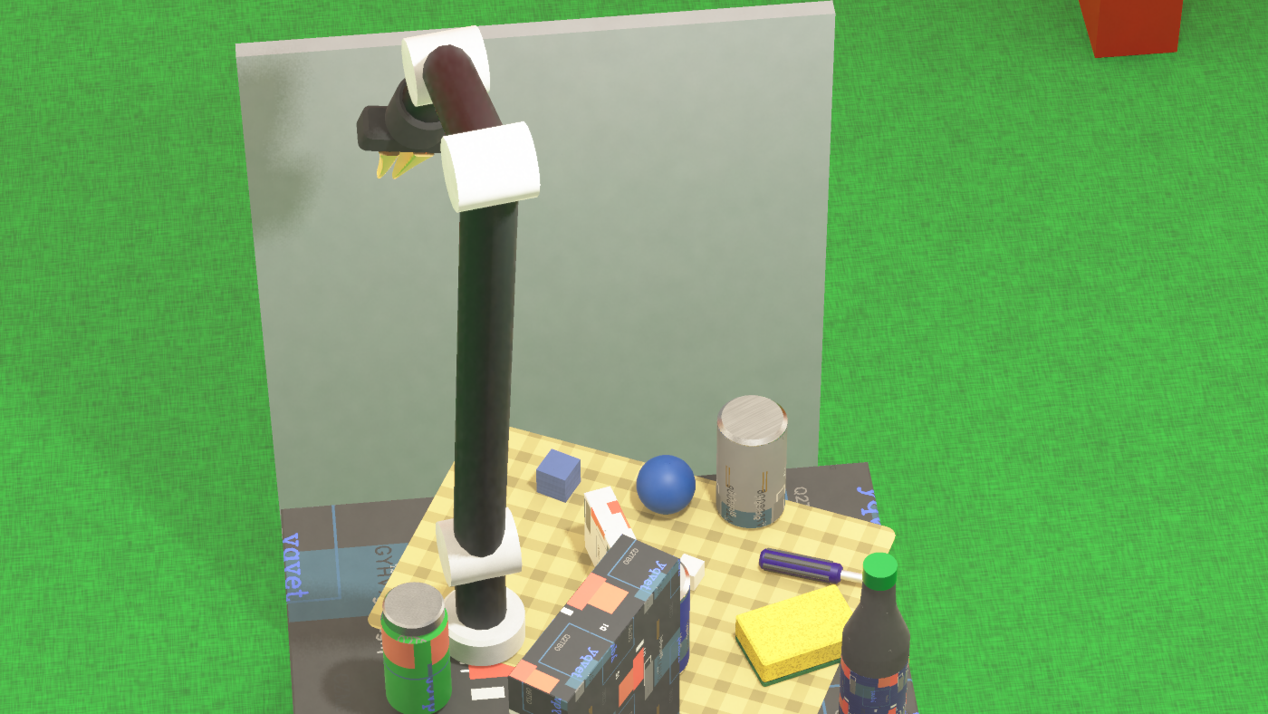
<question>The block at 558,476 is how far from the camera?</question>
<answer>12.8 ft</answer>
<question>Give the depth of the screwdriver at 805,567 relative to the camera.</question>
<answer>12.6 ft</answer>
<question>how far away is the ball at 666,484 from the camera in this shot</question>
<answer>12.7 ft</answer>
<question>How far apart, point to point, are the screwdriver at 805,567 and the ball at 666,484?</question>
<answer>0.5 ft</answer>
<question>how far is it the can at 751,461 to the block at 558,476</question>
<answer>0.6 ft</answer>
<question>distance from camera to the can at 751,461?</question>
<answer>12.6 ft</answer>
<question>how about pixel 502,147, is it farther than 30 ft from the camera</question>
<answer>no</answer>
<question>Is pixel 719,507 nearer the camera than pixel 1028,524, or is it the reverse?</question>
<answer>pixel 719,507</answer>
